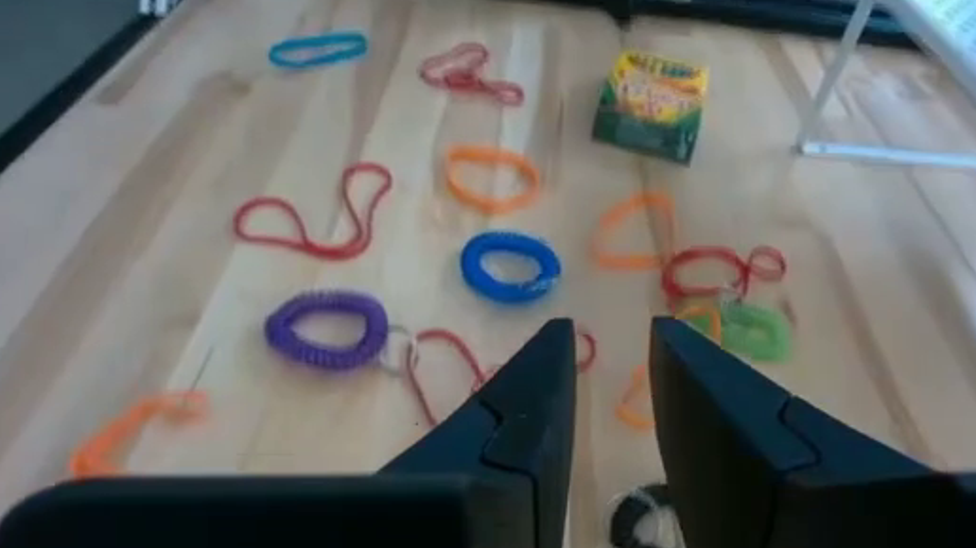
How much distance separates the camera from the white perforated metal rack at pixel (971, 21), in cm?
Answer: 33.3
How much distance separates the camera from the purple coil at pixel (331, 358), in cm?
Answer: 27.6
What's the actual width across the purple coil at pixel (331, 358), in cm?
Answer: 5.5
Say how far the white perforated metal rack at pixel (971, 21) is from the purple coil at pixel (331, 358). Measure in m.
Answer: 0.373
